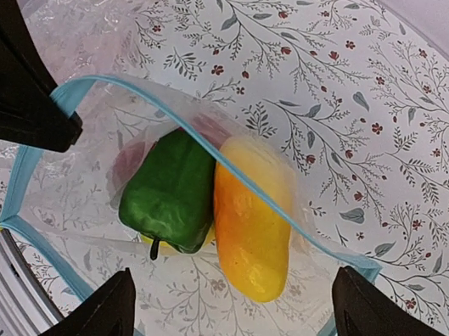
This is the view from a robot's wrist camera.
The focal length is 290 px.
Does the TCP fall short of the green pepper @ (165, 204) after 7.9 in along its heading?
No
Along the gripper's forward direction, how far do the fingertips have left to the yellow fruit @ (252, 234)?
2.6 in or so.
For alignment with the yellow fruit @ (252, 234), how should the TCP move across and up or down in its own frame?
Go 0.5 in to the right and 1.5 in down.
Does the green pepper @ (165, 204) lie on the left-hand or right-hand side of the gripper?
Left!
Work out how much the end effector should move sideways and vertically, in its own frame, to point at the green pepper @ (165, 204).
The alignment correction needed for the green pepper @ (165, 204) in gripper coordinates is 1.7 in to the left and 1.2 in down.
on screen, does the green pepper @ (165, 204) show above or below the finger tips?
In the image, the green pepper @ (165, 204) is above the finger tips.
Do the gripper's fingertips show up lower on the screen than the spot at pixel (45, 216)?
Yes.
